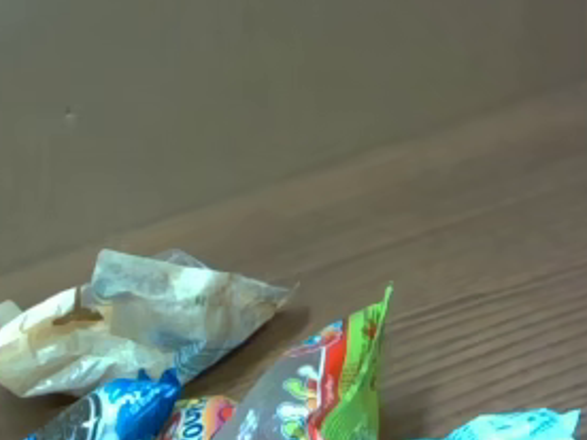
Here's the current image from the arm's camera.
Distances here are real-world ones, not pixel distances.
Operator: How far is pixel (526,434) located from pixel (449,200)?
Robot: 10.9 inches
Operator: Does the camera see pixel (303,117) at a greater distance than pixel (28,315)? Return a boolean.
Robot: true
Operator: From where this photo was taken, how far away is pixel (349,326)?
Robot: 12.4 inches
Operator: Pixel (526,434) — depth?
Robot: 11.3 inches
Operator: Depth estimate for pixel (449,200), please.
Robot: 21.5 inches
